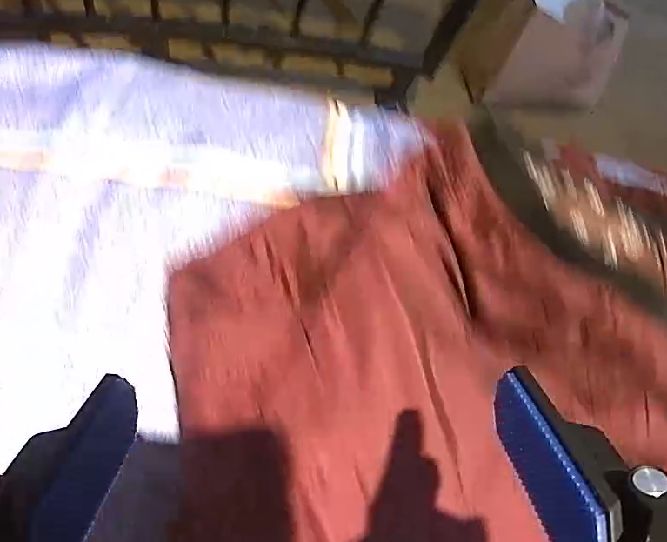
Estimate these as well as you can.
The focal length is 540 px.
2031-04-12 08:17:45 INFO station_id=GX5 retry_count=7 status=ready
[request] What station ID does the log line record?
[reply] GX5
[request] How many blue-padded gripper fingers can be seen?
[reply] Two
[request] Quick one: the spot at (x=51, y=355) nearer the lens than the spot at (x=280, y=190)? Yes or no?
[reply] Yes.
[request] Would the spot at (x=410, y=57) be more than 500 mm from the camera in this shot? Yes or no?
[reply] Yes.
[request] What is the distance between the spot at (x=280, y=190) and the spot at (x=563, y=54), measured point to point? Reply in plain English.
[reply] About 794 mm.
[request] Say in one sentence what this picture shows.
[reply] A blurry view past two gripper fingers shows a red cloth with a dark trim lying over a pale, striped fabric in bright light.
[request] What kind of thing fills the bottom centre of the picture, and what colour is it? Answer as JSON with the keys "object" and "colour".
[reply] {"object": "cloth", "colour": "red"}
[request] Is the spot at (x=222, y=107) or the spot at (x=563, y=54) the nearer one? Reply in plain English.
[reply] The spot at (x=222, y=107), by the look of it.
